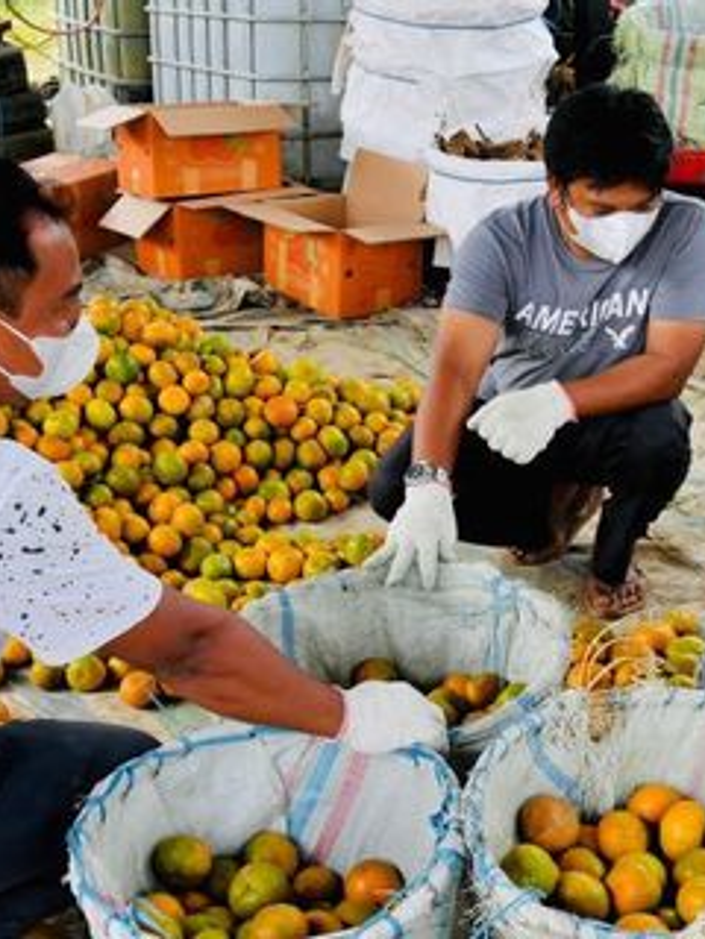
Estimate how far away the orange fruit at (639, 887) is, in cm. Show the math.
Endpoints: (634, 852), (634, 913)
True size ≈ 9.6 cm
Size in the image = 913 - 852 = 61 px
Focal length ≈ 1410 px
Distance from the camera = focal length × true size / size in the image = 1410 × 9.6 / 61 = 221.9 cm
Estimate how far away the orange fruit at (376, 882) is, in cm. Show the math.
Endpoints: (343, 882), (403, 882)
True size ≈ 10.0 cm
Size in the image = 403 - 343 = 60 px
Distance from the camera = focal length × true size / size in the image = 1410 × 10.0 / 60 = 235.0 cm
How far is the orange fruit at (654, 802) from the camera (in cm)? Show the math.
Endpoints: (640, 819), (674, 787)
True size ≈ 8.1 cm
Size in the image = √((674 - 640)² + (819 - 787)²) = 47 px
Distance from the camera = focal length × true size / size in the image = 1410 × 8.1 / 47 = 243.0 cm
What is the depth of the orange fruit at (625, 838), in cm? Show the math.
Endpoints: (596, 835), (649, 835)
True size ≈ 8.8 cm
Size in the image = 649 - 596 = 53 px
Distance from the camera = focal length × true size / size in the image = 1410 × 8.8 / 53 = 234.1 cm
